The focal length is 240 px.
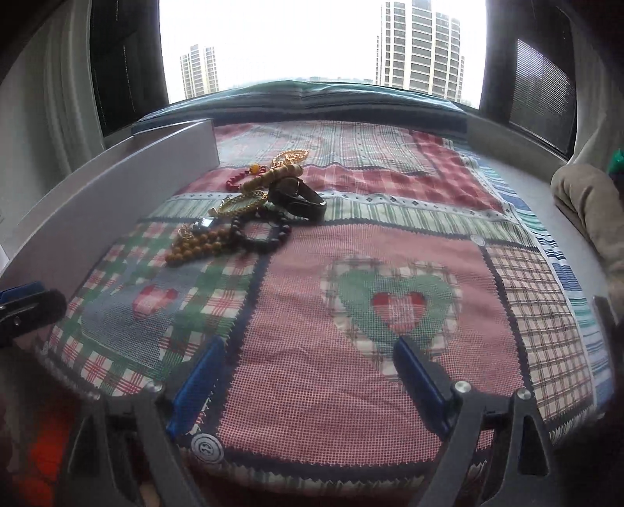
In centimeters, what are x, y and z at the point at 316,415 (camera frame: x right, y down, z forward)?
(0.5, 8.9, 12.8)

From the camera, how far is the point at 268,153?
433mm

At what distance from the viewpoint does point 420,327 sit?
16.5cm

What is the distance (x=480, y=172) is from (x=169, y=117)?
3.098ft

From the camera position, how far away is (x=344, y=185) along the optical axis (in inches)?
12.64

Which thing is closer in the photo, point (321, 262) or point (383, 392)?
point (383, 392)

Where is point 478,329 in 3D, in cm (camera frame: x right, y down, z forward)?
(14.4, 5.1, 16.0)

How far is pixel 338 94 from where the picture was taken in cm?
54.1

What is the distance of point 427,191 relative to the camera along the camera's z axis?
0.32m

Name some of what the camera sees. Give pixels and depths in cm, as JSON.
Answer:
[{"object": "dark watch", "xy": [297, 195], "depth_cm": 27.7}]

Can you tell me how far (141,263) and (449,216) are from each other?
0.39m

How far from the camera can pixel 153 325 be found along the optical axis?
0.17m

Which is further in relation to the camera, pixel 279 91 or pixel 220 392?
pixel 279 91

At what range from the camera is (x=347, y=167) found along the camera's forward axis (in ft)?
1.19

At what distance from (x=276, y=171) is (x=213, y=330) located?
183 mm

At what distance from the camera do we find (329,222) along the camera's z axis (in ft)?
0.85

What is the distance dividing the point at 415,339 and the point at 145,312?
0.741 ft

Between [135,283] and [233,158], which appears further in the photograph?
[233,158]
